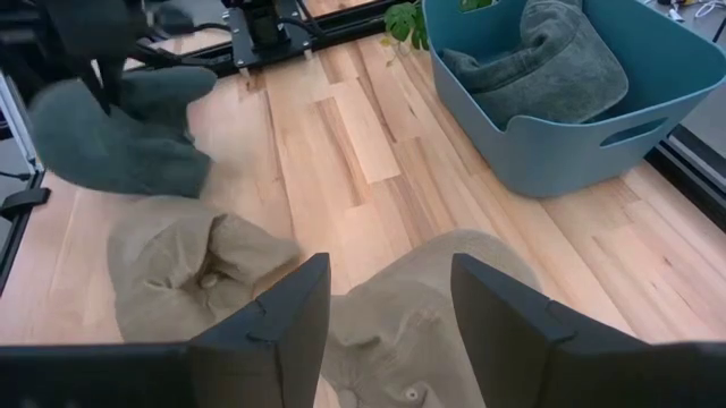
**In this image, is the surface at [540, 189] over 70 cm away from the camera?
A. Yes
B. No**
B. No

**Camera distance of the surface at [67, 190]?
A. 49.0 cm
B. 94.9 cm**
A. 49.0 cm

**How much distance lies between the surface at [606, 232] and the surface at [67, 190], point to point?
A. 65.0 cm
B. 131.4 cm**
A. 65.0 cm

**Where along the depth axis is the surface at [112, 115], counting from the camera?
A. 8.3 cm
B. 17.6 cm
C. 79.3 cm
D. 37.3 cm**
D. 37.3 cm

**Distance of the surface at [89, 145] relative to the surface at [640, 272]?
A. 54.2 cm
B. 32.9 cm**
A. 54.2 cm

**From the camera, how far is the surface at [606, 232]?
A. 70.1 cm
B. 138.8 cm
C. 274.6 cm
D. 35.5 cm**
D. 35.5 cm

